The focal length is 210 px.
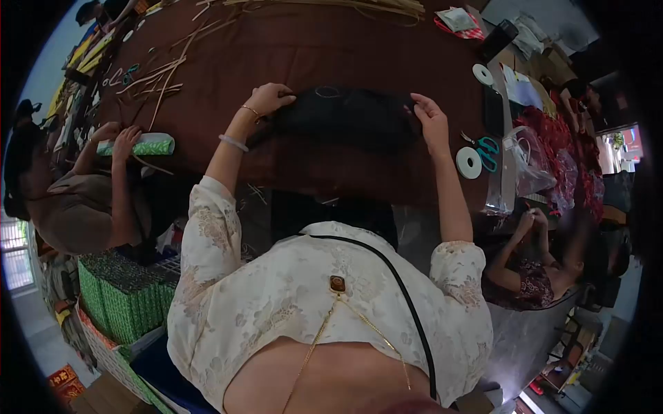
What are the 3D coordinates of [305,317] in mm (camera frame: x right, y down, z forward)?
(-19, 104, 187)

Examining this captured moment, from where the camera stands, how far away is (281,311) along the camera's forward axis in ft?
0.615

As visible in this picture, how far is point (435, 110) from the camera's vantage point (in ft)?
1.109

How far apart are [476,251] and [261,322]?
1.268 feet

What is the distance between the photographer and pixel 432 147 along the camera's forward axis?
1.181 feet

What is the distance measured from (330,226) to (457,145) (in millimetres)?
387

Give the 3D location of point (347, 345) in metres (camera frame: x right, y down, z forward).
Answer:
(0.020, 0.120, 0.161)

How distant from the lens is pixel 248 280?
0.716 ft

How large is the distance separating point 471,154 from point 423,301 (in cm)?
44.3

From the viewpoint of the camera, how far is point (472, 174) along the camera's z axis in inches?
17.65

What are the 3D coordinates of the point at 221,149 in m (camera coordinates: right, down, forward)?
(-0.187, -0.110, 0.338)

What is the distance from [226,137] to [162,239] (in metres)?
0.751

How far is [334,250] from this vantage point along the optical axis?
28.7cm

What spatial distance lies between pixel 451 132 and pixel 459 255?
0.334 m

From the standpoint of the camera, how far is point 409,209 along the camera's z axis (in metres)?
1.221

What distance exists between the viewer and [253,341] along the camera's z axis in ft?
0.513

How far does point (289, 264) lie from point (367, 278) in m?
0.096

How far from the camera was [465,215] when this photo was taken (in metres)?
0.361
